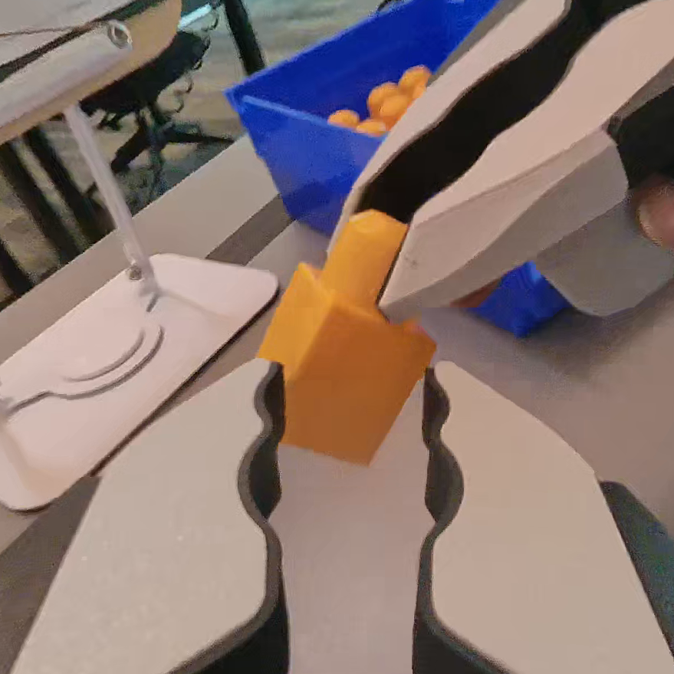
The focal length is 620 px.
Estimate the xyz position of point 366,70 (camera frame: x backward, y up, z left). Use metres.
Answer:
(-0.526, 0.209, -0.025)

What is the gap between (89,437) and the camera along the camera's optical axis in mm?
367

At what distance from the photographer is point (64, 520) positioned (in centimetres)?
8.3

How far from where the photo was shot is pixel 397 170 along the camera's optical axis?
163 mm

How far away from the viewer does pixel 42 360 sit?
1.470 feet

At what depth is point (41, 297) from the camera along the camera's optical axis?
543 mm

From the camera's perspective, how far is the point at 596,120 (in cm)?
12.1

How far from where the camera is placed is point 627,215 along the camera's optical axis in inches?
5.49

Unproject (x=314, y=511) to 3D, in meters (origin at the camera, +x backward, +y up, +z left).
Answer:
(-0.283, -0.084, 0.010)

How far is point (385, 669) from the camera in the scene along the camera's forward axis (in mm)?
216

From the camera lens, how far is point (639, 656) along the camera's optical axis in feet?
0.206
